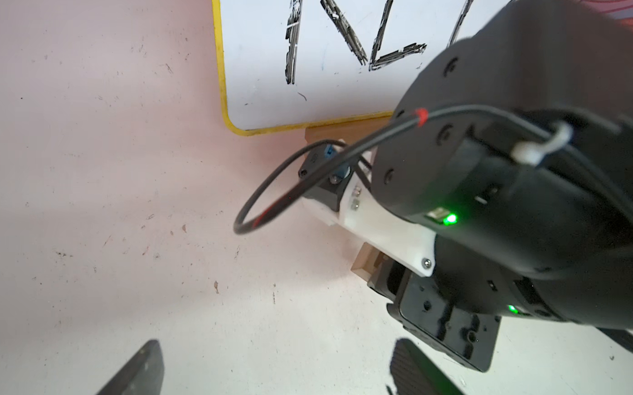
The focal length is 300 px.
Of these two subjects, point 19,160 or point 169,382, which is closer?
point 169,382

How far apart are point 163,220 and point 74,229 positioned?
0.080m

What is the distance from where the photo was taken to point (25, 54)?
31.0cm

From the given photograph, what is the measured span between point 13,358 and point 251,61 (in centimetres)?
29.8

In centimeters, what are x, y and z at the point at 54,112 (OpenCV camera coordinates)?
(-28.7, -8.8, 29.6)

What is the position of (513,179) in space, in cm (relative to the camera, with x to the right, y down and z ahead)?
(5.5, -0.5, 9.5)

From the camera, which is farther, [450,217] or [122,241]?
[122,241]

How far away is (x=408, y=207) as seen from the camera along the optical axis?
11.1cm

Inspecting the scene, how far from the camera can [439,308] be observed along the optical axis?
20.1 centimetres

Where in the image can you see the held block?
(364, 265)

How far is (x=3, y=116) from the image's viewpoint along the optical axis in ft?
0.913

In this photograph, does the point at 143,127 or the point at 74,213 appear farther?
the point at 143,127

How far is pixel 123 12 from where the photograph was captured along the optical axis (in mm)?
370

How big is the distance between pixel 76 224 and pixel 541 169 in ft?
1.115

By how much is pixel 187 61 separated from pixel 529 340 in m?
0.495

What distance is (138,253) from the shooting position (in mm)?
274

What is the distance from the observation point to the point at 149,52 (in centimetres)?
35.9

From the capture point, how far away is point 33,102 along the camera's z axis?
0.293 meters
